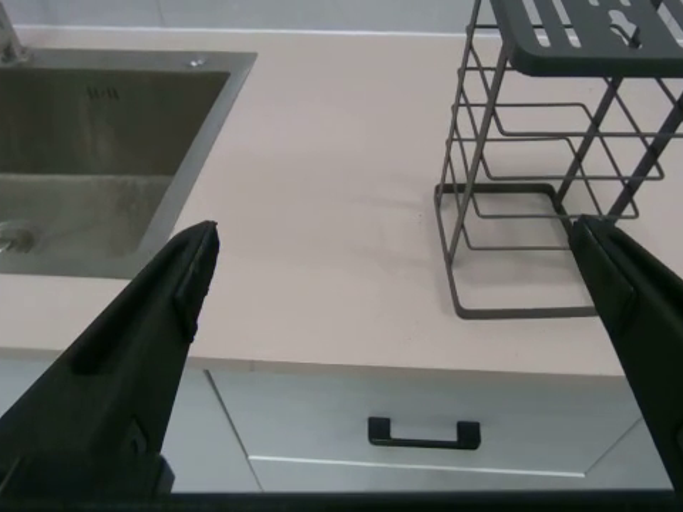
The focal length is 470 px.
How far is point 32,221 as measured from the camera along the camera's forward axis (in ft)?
2.269

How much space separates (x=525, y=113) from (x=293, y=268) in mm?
366

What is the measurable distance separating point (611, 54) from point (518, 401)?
26.9cm

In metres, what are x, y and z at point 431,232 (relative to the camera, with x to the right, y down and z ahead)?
(0.080, -0.020, 0.410)

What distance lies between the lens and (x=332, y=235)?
41.2 centimetres

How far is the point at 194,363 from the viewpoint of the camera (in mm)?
337

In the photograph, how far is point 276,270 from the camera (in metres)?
0.384

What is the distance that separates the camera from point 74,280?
0.385 meters

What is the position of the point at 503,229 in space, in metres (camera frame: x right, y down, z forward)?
(0.144, -0.023, 0.409)

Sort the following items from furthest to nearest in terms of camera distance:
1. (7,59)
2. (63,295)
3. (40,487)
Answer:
(7,59)
(63,295)
(40,487)

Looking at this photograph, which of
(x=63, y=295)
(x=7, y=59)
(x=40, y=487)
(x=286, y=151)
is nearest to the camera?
(x=40, y=487)

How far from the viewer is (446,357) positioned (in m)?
0.324

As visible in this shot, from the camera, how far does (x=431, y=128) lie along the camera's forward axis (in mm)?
531

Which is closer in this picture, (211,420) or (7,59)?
(211,420)

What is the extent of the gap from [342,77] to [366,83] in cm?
3.7

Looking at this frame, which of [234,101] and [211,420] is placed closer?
[211,420]

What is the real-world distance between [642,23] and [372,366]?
0.250 meters

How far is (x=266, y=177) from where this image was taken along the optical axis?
0.472m

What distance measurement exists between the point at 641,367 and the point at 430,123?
0.479m

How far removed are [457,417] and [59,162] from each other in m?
0.698

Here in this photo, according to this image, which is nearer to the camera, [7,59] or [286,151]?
[286,151]

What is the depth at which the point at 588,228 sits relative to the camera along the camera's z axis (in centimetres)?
11.9

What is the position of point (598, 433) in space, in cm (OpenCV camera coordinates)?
(23.4, 16.2, 41.1)
